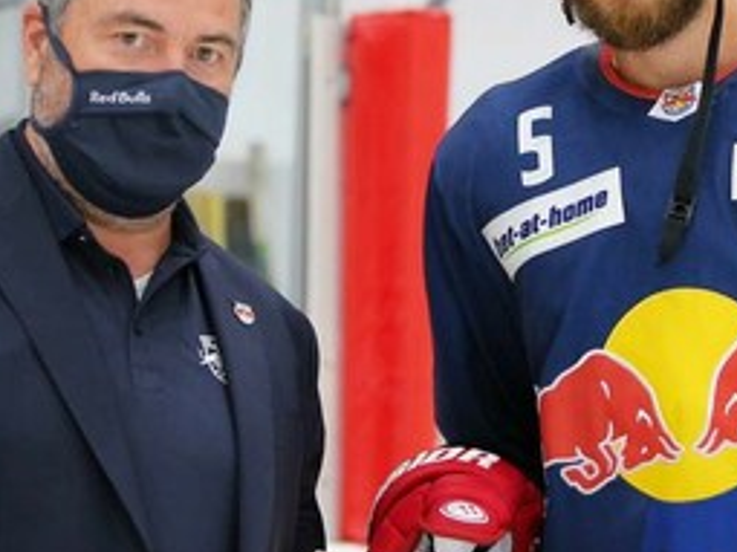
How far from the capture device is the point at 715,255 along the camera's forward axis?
2055 mm

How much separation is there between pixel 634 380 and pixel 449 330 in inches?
9.9

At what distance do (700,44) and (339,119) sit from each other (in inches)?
82.6

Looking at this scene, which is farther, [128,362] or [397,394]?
[397,394]

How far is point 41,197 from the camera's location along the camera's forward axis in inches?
79.3

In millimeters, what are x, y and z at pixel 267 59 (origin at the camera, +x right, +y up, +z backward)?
(-163, 351, -4273)

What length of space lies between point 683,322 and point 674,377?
0.04 meters

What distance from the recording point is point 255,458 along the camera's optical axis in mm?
2033

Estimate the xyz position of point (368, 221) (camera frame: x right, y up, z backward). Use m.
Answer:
(0.00, 0.09, -4.13)

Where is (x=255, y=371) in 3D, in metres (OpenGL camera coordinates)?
(-0.09, -0.07, -2.08)

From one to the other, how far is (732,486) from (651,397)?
97 mm

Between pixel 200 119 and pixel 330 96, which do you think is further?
pixel 330 96

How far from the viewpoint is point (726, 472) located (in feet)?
6.67

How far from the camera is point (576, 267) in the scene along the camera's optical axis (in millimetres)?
2117

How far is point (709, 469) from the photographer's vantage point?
2039 millimetres

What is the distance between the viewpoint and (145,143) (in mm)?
1972

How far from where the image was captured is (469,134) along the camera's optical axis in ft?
7.35

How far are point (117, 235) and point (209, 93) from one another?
5.2 inches

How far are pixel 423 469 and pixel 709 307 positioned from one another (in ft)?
0.93

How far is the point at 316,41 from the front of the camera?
415cm

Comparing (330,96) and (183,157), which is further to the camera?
(330,96)
